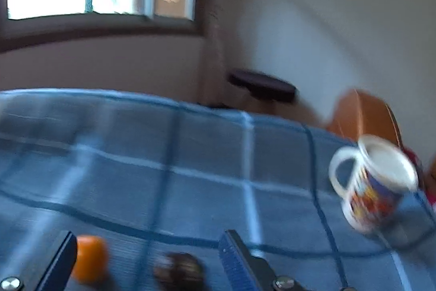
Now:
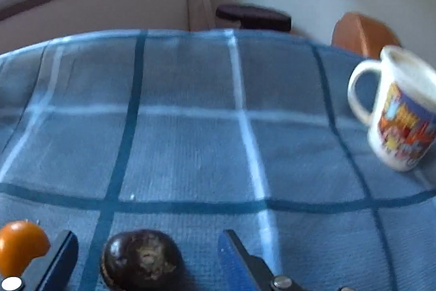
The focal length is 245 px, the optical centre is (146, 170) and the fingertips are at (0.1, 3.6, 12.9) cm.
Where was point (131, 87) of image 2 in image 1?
[166, 149]
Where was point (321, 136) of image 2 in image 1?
[305, 204]
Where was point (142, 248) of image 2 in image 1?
[185, 262]
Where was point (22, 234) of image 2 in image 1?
[96, 248]
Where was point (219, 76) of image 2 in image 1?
[234, 151]
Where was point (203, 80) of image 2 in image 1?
[221, 153]
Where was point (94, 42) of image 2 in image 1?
[139, 104]
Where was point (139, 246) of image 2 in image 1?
[181, 261]
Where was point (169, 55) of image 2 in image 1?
[198, 129]
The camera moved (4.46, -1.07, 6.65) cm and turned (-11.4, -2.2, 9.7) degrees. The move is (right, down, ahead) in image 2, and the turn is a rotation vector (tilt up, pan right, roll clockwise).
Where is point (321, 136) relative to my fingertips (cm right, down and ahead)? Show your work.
In image 1: (305, 204)
Lens distortion: too large to triangulate
Depth ~ 18.8 cm
Right of the camera ~ 16.8 cm
Down from the camera ~ -3.3 cm
From the fingertips = (right, down, depth) - fingertips = (16.8, -3.3, 18.8) - (0.1, 3.6, 12.9) = (16.7, -6.9, 5.9) cm
Between the fingers? no
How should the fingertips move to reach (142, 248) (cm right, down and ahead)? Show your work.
In image 1: (185, 262)
Lens distortion: too large to triangulate
Depth ~ 11.3 cm
Right of the camera = (x - centre x) * depth / focal length = (142 - 146) * 11.3 / 245 = -0.2 cm
Down from the camera = (y - centre y) * depth / focal length = (248 - 170) * 11.3 / 245 = 3.6 cm
From the fingertips = (right, down, depth) - fingertips = (-0.2, 3.6, 11.3) - (0.1, 3.6, 12.9) = (-0.3, 0.0, -1.6) cm
Between the fingers? yes
